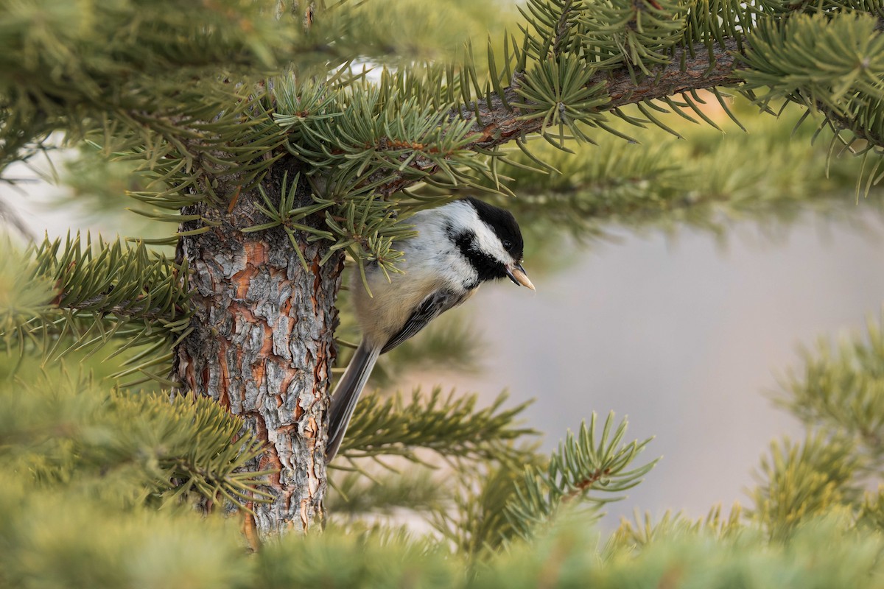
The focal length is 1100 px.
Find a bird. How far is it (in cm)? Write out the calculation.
Location: (426, 287)
Edge pixels: (325, 456), (498, 207)
Size in pixels = √((498 − 325)² + (456 − 207)²) = 303 px
Actual size ≈ 12.0 cm
Depth = focal length × actual size ÷ size in pixels = 1100 × 12.0 ÷ 303 = 43.6 cm
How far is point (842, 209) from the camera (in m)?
0.422
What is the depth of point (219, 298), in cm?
30.6
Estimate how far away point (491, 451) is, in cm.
36.3
